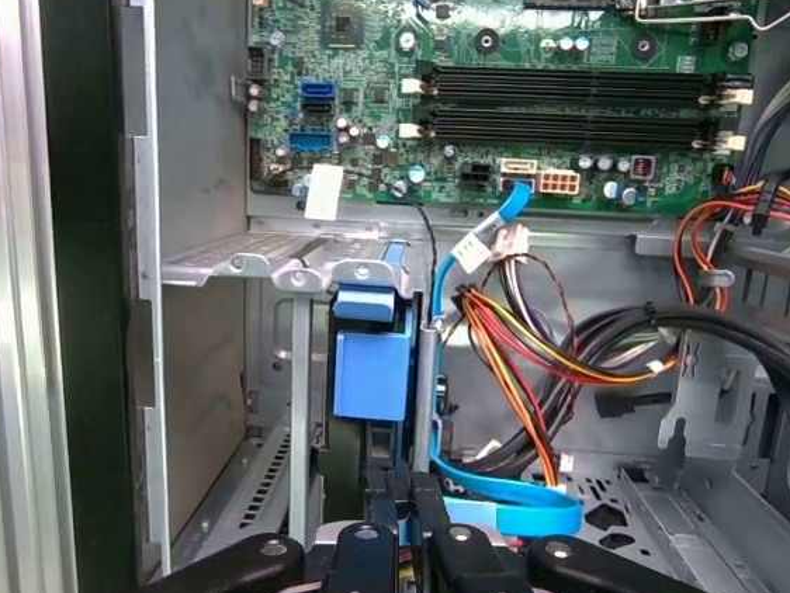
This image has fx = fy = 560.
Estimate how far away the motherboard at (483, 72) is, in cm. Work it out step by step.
Physical span ≈ 24.0 cm
Endpoints: (249, 68), (750, 78)
Span in pixels = √((750 − 249)² + (78 − 68)²) = 501 px
Distance from the camera = focal length × physical span ÷ span in pixels = 560 × 24.0 ÷ 501 = 26.8 cm
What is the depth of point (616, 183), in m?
0.27
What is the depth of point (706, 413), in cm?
25.7
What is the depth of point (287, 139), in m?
0.29
